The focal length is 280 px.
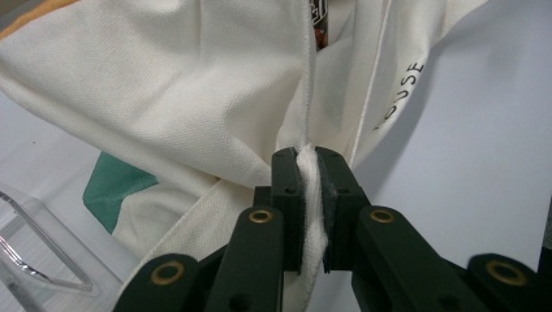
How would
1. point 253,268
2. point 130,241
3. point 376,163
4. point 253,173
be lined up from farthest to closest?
1. point 376,163
2. point 130,241
3. point 253,173
4. point 253,268

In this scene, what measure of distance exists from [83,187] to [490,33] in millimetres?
315

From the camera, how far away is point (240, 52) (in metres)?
0.10

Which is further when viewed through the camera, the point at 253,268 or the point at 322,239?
the point at 322,239

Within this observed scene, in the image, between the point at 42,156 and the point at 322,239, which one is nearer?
the point at 322,239

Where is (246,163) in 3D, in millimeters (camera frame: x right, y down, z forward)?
(-11, 3, 103)

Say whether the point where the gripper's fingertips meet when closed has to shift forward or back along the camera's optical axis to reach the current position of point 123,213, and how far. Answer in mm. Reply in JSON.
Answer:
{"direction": "forward", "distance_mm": 26}

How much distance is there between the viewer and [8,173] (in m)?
0.21

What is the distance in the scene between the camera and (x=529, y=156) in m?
0.16

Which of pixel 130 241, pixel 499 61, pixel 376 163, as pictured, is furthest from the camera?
pixel 499 61

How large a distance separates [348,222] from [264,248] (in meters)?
0.03

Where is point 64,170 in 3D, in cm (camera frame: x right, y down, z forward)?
(-15.2, 1.1, 20.1)

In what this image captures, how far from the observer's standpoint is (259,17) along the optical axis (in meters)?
0.10

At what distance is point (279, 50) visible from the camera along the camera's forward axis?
0.10 m

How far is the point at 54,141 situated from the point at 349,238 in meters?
0.24

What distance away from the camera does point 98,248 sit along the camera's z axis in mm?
164

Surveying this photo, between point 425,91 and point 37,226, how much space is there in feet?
0.89

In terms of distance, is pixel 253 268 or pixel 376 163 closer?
pixel 253 268

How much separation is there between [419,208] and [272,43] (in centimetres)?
11.5

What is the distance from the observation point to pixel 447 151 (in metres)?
0.17

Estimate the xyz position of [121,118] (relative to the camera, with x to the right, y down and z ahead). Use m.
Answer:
(-0.054, -0.013, 0.099)

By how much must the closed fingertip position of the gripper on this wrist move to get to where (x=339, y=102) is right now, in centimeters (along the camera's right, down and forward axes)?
(3.1, -4.2, 7.0)

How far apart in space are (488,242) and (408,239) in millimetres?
110

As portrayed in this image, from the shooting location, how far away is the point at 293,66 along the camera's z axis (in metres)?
0.11

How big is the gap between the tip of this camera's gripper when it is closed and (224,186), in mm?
31

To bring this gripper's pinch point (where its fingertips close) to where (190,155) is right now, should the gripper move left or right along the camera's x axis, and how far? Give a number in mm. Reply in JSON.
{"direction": "left", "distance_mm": 40}

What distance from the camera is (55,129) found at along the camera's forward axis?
227 mm
